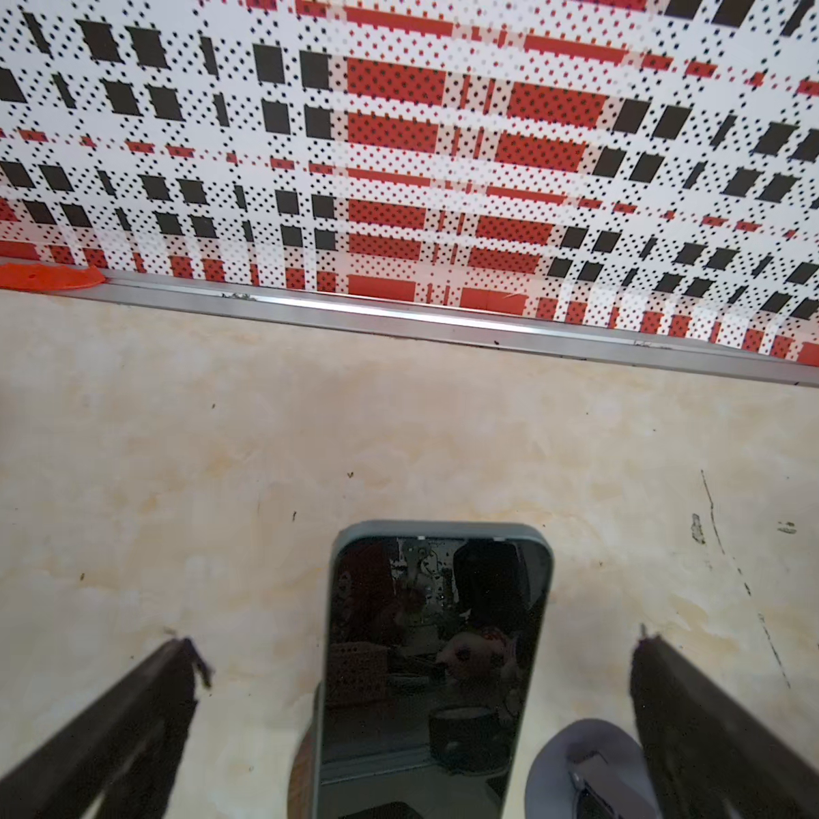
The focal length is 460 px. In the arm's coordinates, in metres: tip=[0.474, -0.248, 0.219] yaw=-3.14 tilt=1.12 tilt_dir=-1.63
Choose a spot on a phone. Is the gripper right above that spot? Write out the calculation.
Phone: pixel (437, 590)
Where the gripper would land: (383, 704)
Offset right in the image ≈ 0.013 m
Offset up in the image ≈ 0.025 m
Image right, in the arm's axes = (cos(yaw), sin(yaw)) = (cos(-3.14), sin(-3.14)) = (-1.000, -0.002)
Image up, in the arm's axes = (-sin(yaw), cos(yaw)) = (0.002, -1.000)
Move = offset right * image right + offset up * image up = 0.013 * (-1.000, -0.002) + 0.025 * (0.002, -1.000) = (-0.013, -0.025) m
Goal = tip + move = (0.474, -0.248) + (-0.013, -0.025) = (0.461, -0.273) m
Distance to move = sqrt((-0.013)^2 + (-0.025)^2) = 0.028 m
Lined up (within 0.02 m)? 0.028 >= 0.02, so no
